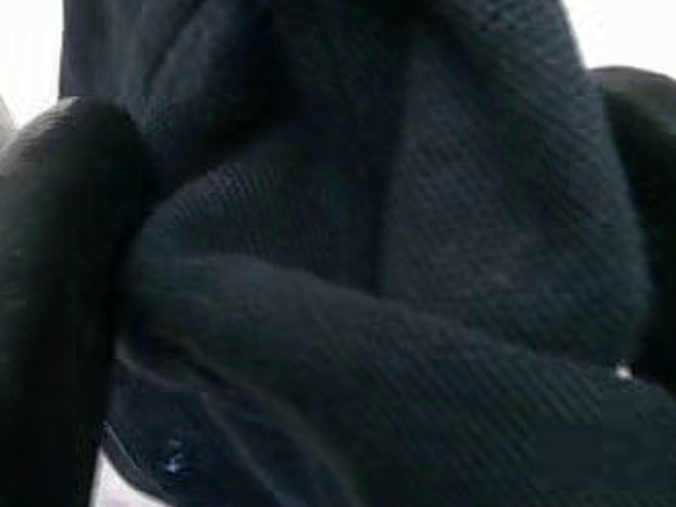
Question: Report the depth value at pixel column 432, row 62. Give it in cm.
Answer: 6.4 centimetres.

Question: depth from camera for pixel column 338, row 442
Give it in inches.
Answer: 2.6 inches.

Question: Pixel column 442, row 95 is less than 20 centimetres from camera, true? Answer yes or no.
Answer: Yes.

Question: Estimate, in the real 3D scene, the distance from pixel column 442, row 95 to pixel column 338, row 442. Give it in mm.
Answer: 28 millimetres.

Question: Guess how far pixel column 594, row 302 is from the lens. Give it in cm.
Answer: 6.3 centimetres.

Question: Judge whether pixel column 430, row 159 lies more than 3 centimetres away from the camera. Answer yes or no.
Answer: Yes.

